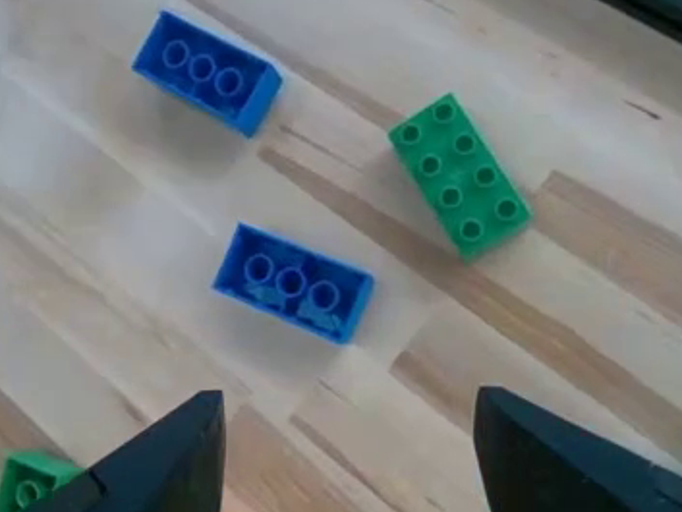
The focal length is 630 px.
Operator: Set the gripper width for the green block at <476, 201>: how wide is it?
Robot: Looks like 0.032 m.
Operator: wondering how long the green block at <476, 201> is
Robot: Roughly 0.065 m at its longest.
